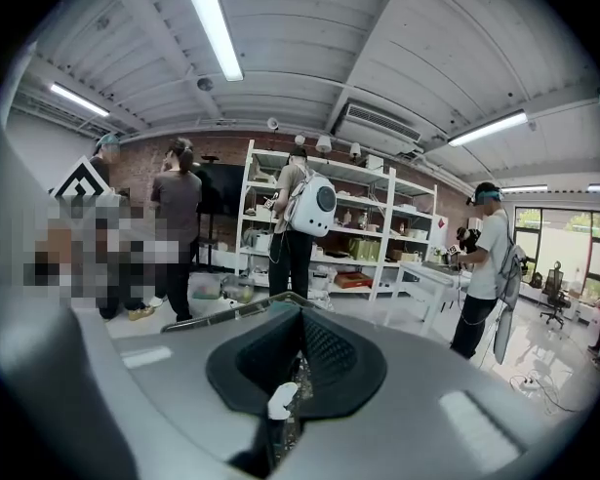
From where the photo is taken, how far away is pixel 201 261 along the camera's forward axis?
235.0cm

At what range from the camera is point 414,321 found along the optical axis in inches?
56.59

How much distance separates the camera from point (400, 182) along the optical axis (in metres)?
1.812

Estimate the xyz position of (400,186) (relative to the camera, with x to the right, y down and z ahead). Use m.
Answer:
(1.616, -0.854, 2.006)

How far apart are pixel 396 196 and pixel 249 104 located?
10.000 feet

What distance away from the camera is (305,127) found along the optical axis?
2.043 meters

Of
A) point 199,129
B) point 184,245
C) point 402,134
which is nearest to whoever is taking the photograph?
point 184,245

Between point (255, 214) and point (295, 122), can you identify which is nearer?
point (255, 214)

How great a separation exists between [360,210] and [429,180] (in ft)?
6.425

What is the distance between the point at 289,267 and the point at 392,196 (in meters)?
1.723

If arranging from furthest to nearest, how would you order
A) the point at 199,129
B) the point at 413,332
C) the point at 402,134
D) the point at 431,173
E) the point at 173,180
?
the point at 431,173, the point at 199,129, the point at 402,134, the point at 413,332, the point at 173,180

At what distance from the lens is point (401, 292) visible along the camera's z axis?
2271mm

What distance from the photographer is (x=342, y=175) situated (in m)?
2.054

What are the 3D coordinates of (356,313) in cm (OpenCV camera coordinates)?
(69.9, 91.9, 165.0)

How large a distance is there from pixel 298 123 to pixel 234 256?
2645 millimetres

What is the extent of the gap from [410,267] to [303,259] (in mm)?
992

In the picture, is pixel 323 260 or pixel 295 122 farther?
pixel 295 122

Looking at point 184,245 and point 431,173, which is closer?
point 184,245

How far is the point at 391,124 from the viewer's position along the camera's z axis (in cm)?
154.7

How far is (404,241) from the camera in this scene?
2.506 metres

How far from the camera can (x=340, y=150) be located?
2.249 m

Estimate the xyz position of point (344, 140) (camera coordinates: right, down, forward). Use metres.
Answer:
(0.738, -1.640, 2.093)

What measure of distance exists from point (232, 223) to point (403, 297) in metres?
3.130
